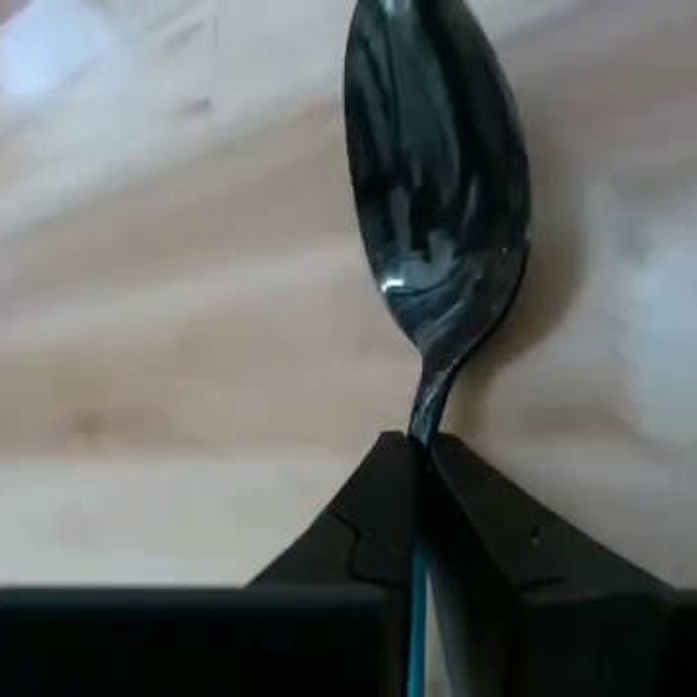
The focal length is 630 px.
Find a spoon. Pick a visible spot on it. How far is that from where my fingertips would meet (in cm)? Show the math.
Where the fingertips would meet: at (421, 459), depth ≈ 10.9 cm
Spoon: at (432, 184), depth ≈ 10.6 cm
Forward = object depth - fingertip depth = 10.6 - 10.9 = -0.3 cm
Right of the fingertips ≈ 0.2 cm
Down from the fingertips ≈ -4.7 cm
Distance = √(forward² + right² + down²) = √((-0.3)² + 0.2² + (-4.7)²) = 4.7 cm
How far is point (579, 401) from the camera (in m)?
0.10
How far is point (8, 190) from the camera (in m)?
0.21
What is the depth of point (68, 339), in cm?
18.0
